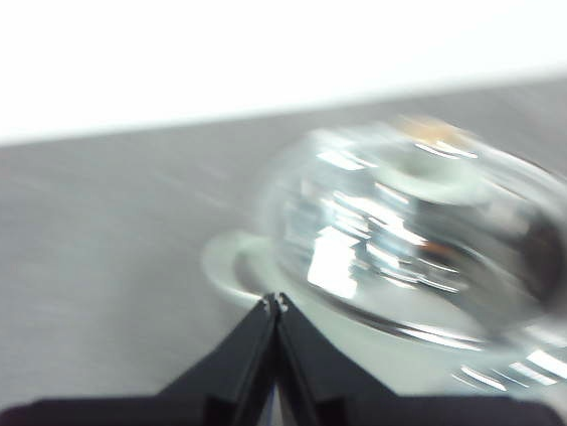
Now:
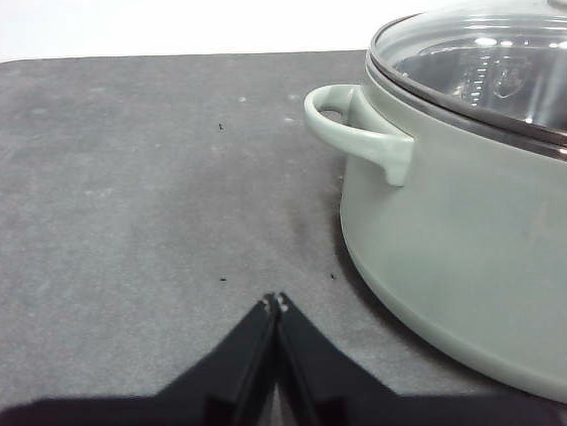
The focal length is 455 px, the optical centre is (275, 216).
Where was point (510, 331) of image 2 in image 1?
out of view
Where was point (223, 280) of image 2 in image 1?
hidden
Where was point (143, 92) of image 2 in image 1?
[78, 180]
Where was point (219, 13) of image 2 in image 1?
[144, 92]
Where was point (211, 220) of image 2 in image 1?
[150, 319]
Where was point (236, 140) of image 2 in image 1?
[168, 229]
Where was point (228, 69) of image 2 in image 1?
[157, 146]
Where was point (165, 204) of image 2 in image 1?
[108, 308]
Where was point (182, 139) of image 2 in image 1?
[119, 233]
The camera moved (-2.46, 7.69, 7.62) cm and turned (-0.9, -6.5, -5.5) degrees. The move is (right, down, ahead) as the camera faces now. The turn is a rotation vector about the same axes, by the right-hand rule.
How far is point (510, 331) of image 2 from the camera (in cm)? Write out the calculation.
Match in image 1: out of view, so can't triangulate
Estimated depth ≈ 20.2 cm
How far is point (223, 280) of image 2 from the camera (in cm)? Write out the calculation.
Match in image 1: hidden, so can't triangulate
Estimated depth ≈ 30.2 cm
